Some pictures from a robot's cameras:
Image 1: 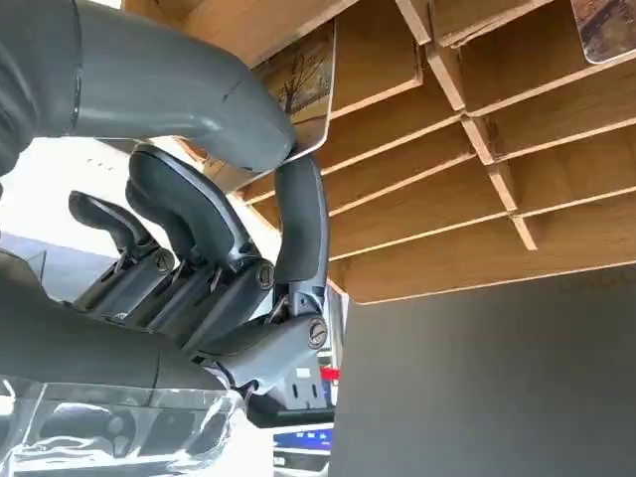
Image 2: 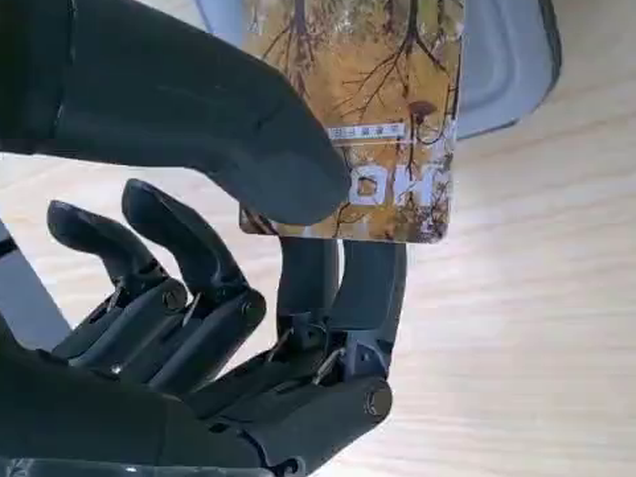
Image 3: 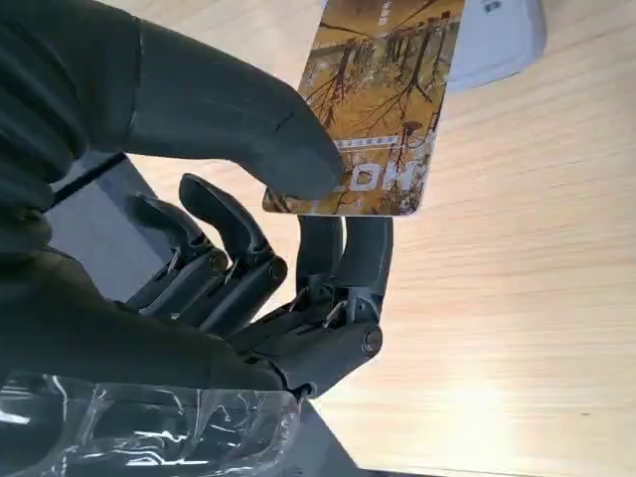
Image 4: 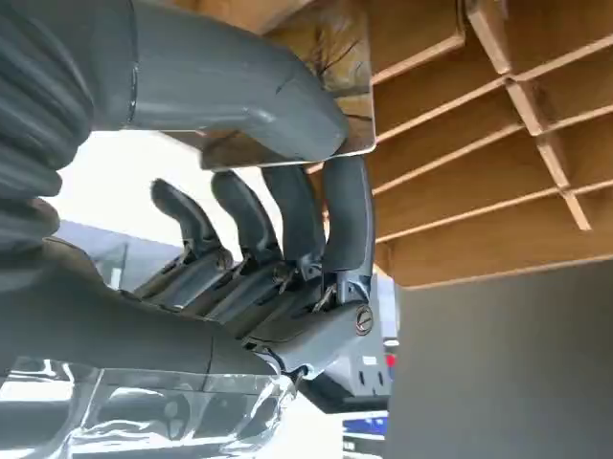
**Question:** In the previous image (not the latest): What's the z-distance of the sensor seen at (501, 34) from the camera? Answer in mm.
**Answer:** 185 millimetres

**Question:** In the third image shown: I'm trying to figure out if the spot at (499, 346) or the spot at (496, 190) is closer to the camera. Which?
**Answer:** The spot at (496, 190)

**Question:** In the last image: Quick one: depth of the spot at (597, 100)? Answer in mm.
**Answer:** 114 millimetres

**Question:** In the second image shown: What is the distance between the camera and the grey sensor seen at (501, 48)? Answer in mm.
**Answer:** 131 millimetres

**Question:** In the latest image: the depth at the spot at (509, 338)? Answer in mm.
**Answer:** 243 millimetres

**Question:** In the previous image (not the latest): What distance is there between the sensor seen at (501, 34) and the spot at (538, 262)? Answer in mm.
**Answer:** 140 millimetres

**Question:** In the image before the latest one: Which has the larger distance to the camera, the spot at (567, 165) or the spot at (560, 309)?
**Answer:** The spot at (560, 309)

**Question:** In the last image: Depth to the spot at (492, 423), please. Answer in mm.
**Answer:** 225 millimetres

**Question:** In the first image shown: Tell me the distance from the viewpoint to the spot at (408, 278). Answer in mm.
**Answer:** 206 millimetres

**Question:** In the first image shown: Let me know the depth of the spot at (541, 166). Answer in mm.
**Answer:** 163 millimetres

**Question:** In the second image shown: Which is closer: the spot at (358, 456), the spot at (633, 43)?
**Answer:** The spot at (633, 43)

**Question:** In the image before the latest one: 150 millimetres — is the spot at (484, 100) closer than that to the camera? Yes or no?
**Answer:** No

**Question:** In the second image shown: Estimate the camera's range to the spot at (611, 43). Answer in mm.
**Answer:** 131 millimetres

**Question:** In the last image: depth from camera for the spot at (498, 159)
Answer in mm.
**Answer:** 157 millimetres

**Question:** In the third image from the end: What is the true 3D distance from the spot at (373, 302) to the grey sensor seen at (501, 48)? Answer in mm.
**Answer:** 65 millimetres

